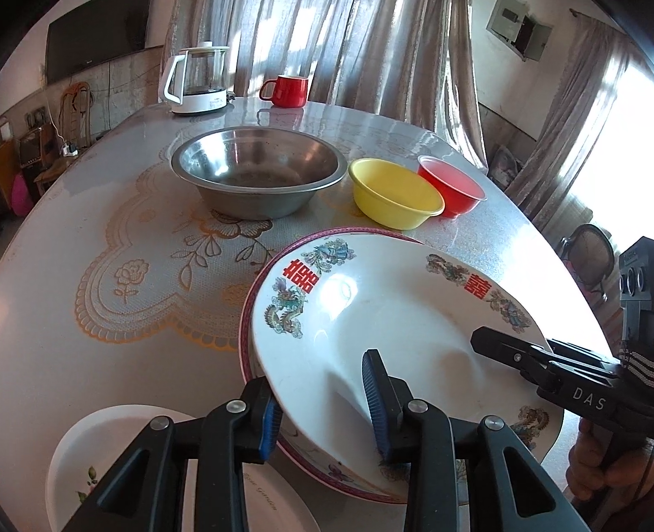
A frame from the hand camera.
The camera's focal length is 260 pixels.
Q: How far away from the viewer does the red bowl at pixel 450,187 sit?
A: 294 mm.
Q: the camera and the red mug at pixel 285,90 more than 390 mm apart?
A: Yes.
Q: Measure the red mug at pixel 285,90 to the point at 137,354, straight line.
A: 650 mm.
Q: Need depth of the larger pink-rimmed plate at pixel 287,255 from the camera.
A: 160 mm.
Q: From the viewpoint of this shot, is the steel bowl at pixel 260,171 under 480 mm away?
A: Yes.
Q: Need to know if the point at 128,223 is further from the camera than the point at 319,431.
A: Yes.
